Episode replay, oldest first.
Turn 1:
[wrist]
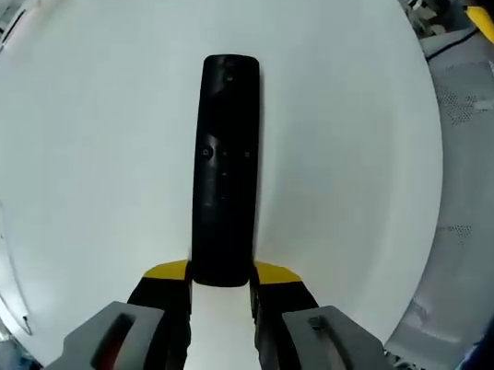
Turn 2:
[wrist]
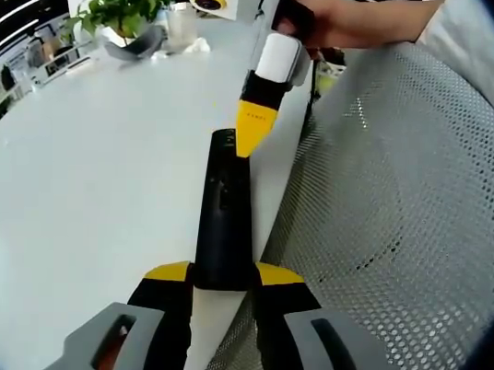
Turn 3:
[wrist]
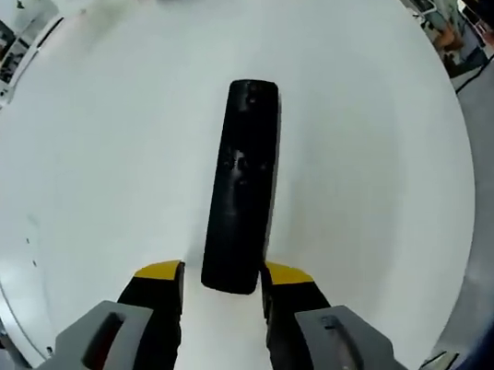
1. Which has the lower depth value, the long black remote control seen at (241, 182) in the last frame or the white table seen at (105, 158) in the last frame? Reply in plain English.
The long black remote control, by the look of it.
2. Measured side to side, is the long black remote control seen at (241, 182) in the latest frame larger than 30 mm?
yes
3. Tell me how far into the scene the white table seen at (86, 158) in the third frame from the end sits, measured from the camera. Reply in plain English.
I'd say 136 mm.
